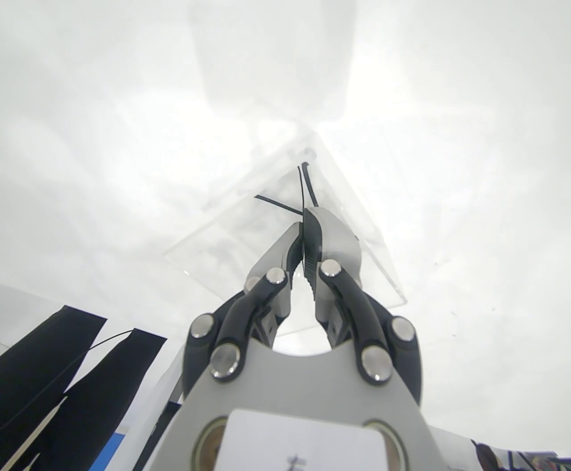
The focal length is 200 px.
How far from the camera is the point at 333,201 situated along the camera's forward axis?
11.7 centimetres

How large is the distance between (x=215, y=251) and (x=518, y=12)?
192mm

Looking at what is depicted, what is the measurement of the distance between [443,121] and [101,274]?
0.953ft

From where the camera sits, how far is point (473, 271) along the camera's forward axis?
13.4cm

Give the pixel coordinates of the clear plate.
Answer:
[231,240]

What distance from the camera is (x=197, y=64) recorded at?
0.288 ft

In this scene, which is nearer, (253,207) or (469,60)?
(469,60)

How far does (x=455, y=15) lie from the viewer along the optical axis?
70 millimetres

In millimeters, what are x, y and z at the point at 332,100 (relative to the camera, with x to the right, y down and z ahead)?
(13, -54, 89)

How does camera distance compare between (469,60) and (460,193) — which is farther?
(460,193)

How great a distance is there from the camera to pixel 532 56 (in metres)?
0.073

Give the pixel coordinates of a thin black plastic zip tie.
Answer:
(309,187)

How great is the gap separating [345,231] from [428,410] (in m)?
0.349

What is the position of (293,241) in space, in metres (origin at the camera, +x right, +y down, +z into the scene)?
(-0.005, 0.011, 0.107)

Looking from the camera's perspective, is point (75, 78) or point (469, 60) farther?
point (75, 78)

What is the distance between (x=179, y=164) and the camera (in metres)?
0.116

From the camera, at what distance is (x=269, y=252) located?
10.1cm

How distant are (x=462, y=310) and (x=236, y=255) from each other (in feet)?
0.598

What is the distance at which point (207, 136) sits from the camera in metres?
0.105
